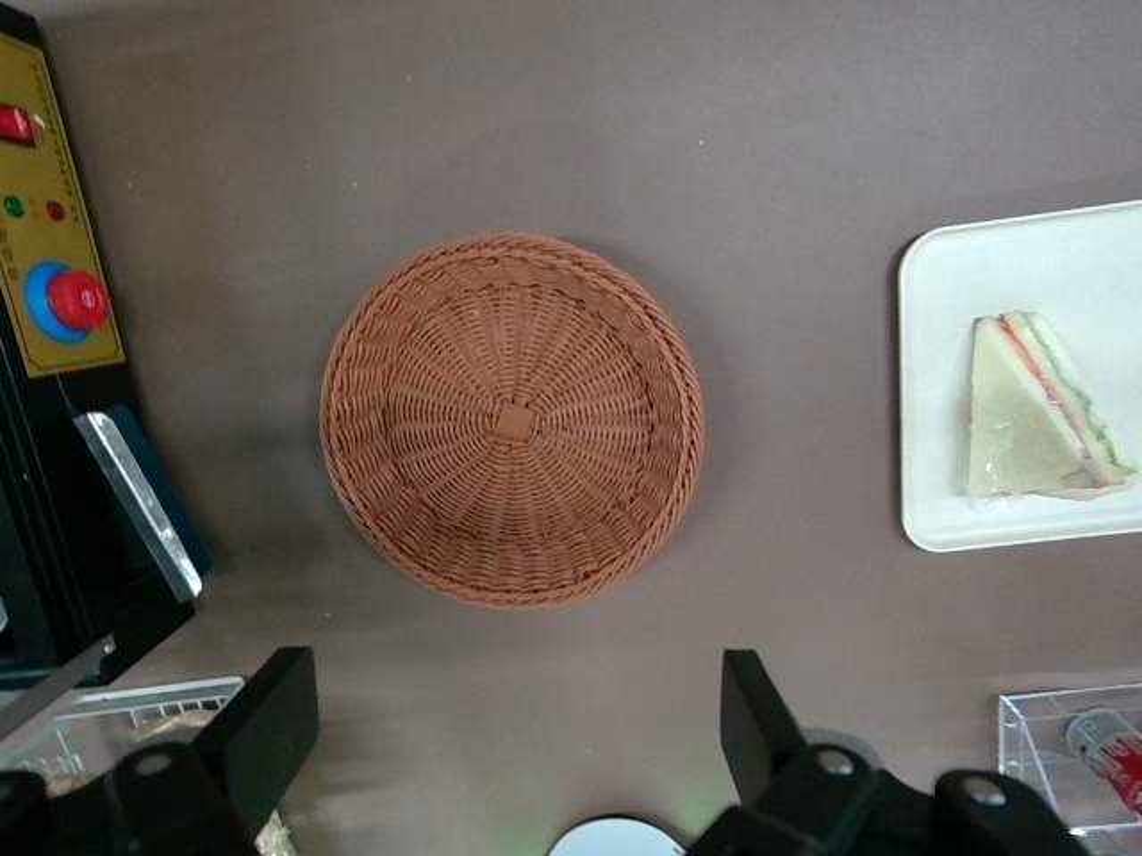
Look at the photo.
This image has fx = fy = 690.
### Which side of the image, right or left, is nearer to the sandwich?
Right

### Suppose two grippers wait at opposite side edges of the image. Which one, right or left, has the shorter reach to the sandwich?
Right

